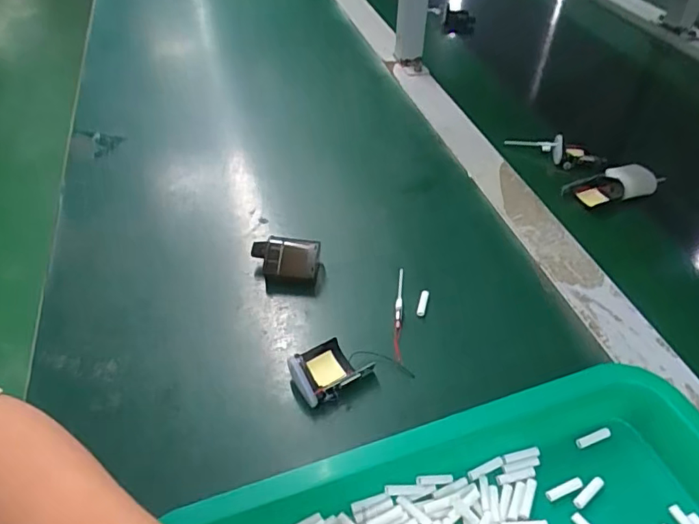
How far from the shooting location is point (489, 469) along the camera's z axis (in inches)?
12.02

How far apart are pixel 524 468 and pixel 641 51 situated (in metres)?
0.792

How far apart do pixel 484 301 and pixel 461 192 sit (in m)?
0.139

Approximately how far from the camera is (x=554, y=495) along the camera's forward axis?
0.294m

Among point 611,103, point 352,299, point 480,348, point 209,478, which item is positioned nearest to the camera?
point 209,478

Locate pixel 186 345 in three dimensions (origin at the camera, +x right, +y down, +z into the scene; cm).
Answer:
(-11.8, 6.1, 37.3)

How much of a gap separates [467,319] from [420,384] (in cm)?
7.2

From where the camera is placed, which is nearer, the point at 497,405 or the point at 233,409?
the point at 497,405

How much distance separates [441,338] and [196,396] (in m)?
0.180

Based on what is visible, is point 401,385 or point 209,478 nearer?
point 209,478

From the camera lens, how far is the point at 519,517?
11.22 inches

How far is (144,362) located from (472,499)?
0.234 m

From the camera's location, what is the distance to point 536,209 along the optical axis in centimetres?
48.7

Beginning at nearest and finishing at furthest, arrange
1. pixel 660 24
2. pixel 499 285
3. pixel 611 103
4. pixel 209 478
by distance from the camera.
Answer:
pixel 209 478
pixel 499 285
pixel 660 24
pixel 611 103

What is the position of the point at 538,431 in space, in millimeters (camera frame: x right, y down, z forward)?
(114, 102, 310)

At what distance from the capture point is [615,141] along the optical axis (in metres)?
0.922

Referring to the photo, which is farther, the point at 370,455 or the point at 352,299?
the point at 352,299

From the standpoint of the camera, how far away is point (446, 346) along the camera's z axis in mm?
382

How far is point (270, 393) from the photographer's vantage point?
1.141ft

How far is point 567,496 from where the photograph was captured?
0.294 m

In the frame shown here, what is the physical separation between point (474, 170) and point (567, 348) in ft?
0.738

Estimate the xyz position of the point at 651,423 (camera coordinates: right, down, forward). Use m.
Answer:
(0.183, 0.098, 0.312)

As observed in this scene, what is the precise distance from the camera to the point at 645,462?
305mm
